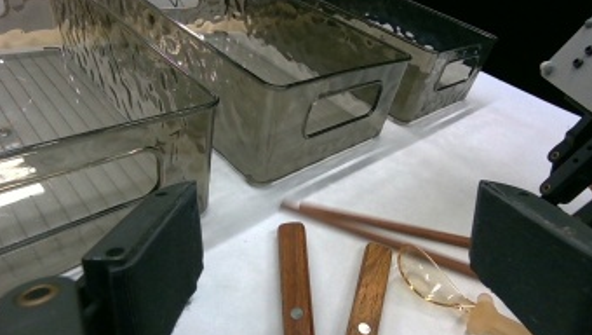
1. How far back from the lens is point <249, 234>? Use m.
Its depth is about 0.226 metres.
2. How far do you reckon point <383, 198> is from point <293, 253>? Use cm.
Around 10.1 centimetres.
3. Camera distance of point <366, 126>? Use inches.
12.5 inches from the camera.
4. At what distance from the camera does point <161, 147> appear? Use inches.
Point <161, 147> sits about 7.0 inches away.
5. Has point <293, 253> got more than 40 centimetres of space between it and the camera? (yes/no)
No
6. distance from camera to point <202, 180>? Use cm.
The depth is 21.4 centimetres.
